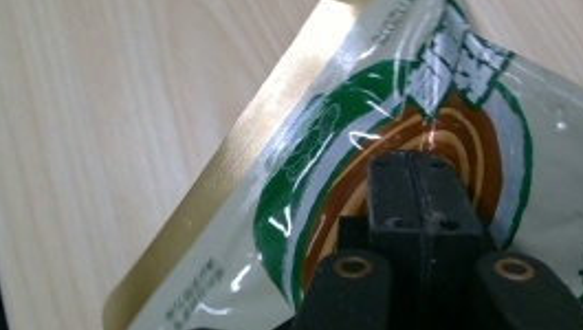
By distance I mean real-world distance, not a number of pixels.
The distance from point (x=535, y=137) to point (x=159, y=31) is 0.10 m.
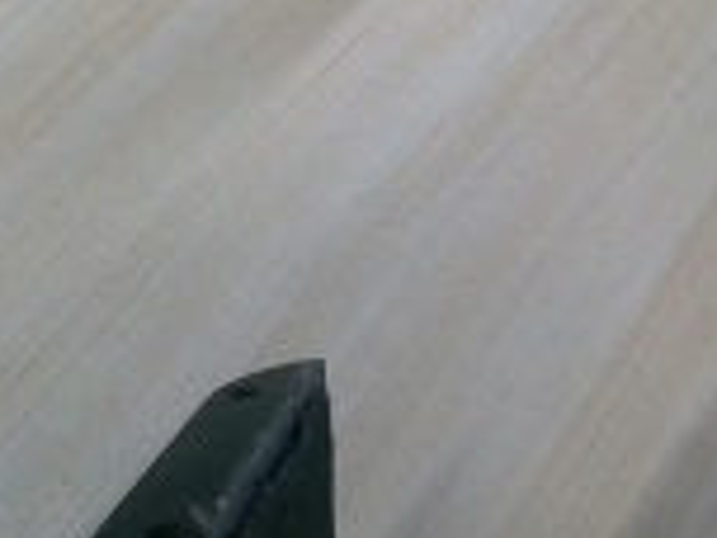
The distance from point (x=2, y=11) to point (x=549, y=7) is 0.08 m.
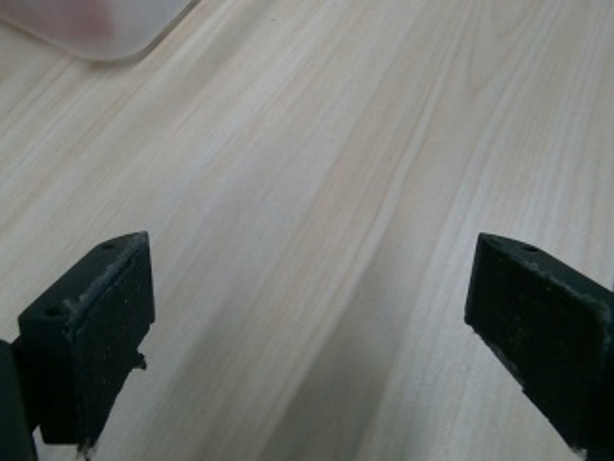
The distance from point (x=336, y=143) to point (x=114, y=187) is 0.08 m.
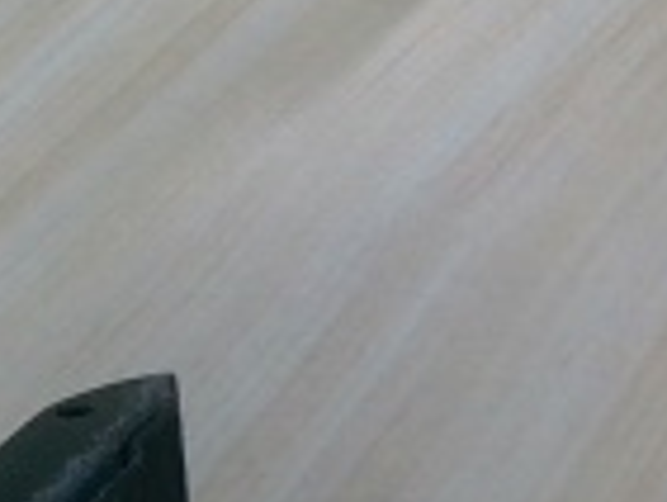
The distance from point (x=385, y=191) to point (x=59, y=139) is 0.05 m.
